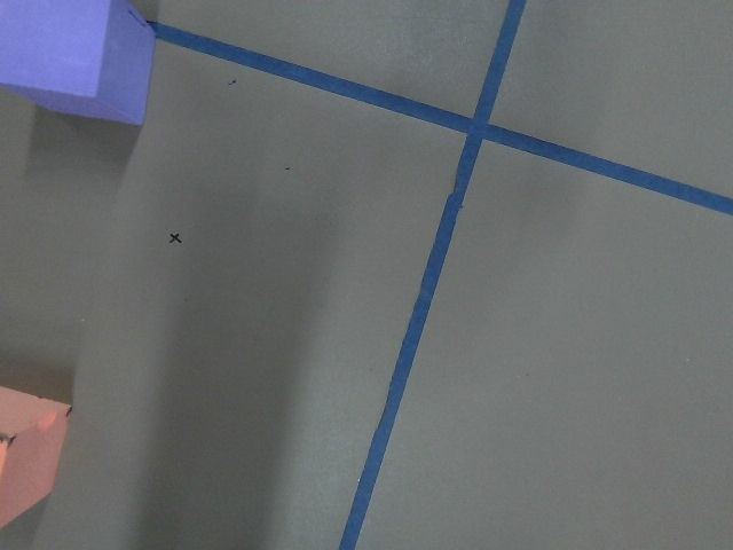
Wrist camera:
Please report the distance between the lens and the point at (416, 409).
34.6 cm.

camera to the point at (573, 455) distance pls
34.8 cm.

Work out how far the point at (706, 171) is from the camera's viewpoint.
34.3 cm.

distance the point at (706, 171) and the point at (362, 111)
22.6 cm.

